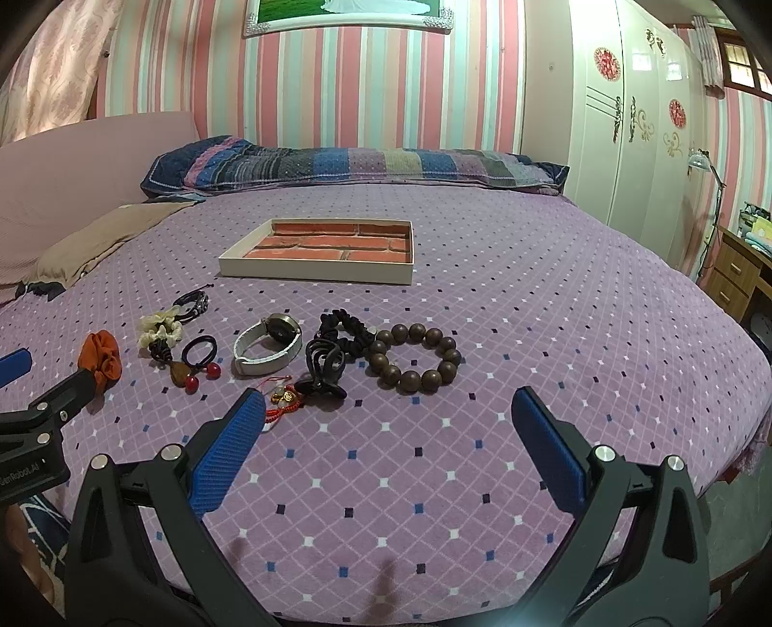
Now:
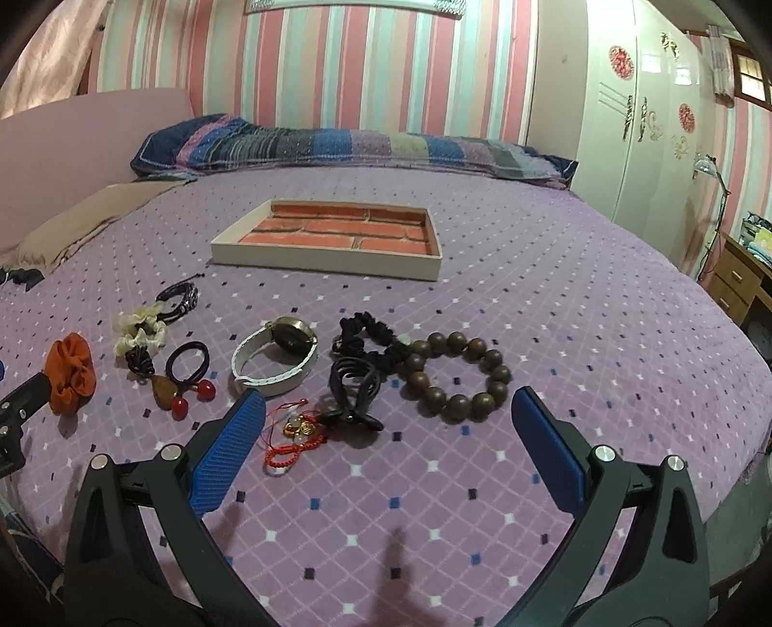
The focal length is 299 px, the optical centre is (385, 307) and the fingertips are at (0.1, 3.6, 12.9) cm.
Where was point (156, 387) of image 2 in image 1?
[173, 370]
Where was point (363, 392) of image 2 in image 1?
[328, 366]
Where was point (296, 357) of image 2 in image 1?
[284, 345]
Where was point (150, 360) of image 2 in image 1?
[169, 350]
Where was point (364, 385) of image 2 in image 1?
[328, 359]
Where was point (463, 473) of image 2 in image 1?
[411, 435]
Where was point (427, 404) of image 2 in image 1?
[385, 379]
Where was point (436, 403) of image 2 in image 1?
[391, 378]
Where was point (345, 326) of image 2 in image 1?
[324, 320]
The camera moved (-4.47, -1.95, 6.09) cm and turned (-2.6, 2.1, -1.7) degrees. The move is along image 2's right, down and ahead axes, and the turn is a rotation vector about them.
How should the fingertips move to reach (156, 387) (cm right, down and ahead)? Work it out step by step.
In image 1: (173, 370)
Lens distortion: too large to triangulate
Depth by eye ≈ 19.6 cm
Right of the camera ≈ -19.8 cm
Down from the camera ≈ 7.0 cm
Offset = (right, down, depth) - fingertips = (-19.8, 7.0, 19.6) - (0.1, 3.6, 12.9) = (-19.9, 3.4, 6.7) cm
Is that point where the fingertips would close? no
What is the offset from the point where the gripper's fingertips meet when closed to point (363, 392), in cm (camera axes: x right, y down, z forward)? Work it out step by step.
In image 1: (328, 366)
Lens distortion: small
Corrected for the turn = (328, 366) rotated by (2.6, -2.1, 1.7) degrees = (316, 351)
Disparity in x = 316 - 363 = -47 px
Pixels from centre = 316 - 385 = -69 px
Depth = (focal length × move right - pixels from centre × move ahead) / disparity = (299 × (-4.47) - (-69) × 6.09) / (-47) = (-1336.53 - (-420.21)) / (-47) = -916.32 / (-47) = 19.5 cm
Right of the camera ≈ -1.5 cm
Down from the camera ≈ 5.8 cm
Offset = (right, down, depth) - fingertips = (-1.5, 5.8, 19.5) - (0.1, 3.6, 12.9) = (-1.6, 2.2, 6.6) cm
Is that point where the fingertips would close? no
